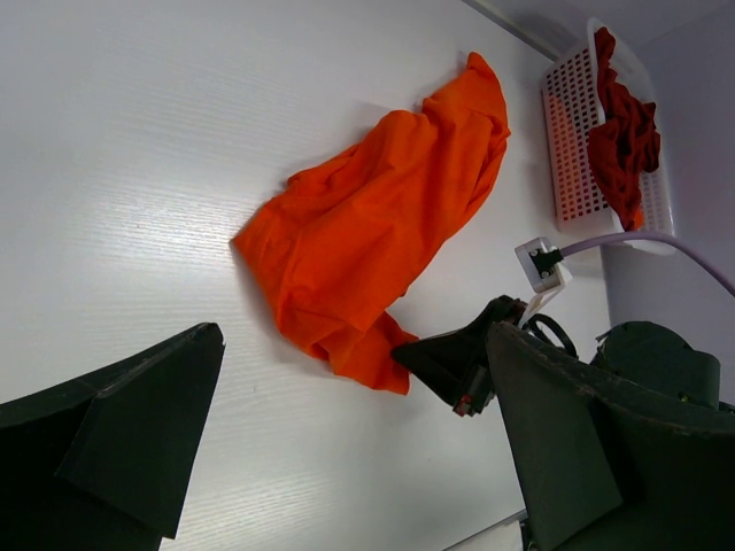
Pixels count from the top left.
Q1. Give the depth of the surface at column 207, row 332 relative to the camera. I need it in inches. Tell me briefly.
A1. About 5.5 in from the camera.

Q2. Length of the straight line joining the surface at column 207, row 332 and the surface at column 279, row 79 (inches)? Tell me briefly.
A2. roughly 13.8 in

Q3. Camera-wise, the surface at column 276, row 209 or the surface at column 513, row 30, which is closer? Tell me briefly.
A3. The surface at column 276, row 209, it seems.

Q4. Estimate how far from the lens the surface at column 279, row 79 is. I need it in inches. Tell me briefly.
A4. Its depth is about 16.6 in.

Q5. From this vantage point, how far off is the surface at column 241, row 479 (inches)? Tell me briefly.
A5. Looks like 13.7 in.

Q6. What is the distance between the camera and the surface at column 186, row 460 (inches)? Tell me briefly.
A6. Roughly 4.8 in from the viewpoint.

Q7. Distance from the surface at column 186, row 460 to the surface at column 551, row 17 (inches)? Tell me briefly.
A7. Straight line: 34.4 in.

